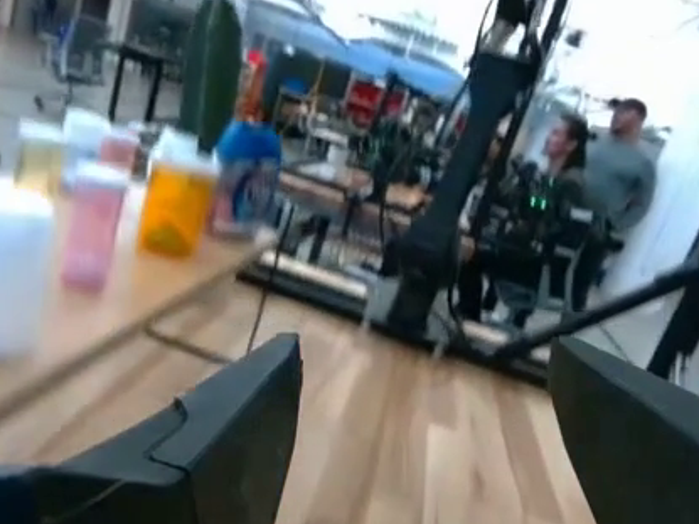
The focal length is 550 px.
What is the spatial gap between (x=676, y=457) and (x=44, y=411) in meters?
0.455

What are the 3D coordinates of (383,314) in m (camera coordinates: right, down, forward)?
(0.049, 0.075, 0.779)

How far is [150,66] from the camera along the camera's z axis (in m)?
5.510

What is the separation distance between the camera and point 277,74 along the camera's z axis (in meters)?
4.770

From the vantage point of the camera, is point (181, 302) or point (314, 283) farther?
point (314, 283)

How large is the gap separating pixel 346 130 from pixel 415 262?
172.2cm

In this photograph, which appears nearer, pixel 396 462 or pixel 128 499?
pixel 128 499

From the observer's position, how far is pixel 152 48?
541.7 centimetres

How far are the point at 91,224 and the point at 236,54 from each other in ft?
1.404

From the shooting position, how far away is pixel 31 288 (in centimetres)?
21.8

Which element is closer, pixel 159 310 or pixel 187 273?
pixel 159 310

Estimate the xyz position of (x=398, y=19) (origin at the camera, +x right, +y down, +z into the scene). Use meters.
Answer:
(0.395, -1.933, 4.338)

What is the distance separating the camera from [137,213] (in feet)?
1.470

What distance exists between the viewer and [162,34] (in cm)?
539.3

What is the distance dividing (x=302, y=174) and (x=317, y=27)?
3.073m

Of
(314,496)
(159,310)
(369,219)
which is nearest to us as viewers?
(159,310)

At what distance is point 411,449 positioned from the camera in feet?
1.702

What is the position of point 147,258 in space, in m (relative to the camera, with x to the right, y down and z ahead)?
(-0.132, -0.002, 0.368)

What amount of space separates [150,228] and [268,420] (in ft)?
1.068

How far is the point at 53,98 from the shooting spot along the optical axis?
546.7 centimetres

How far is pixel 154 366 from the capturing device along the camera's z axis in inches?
20.66

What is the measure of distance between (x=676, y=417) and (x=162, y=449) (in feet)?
0.212

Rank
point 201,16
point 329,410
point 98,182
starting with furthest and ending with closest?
1. point 201,16
2. point 329,410
3. point 98,182
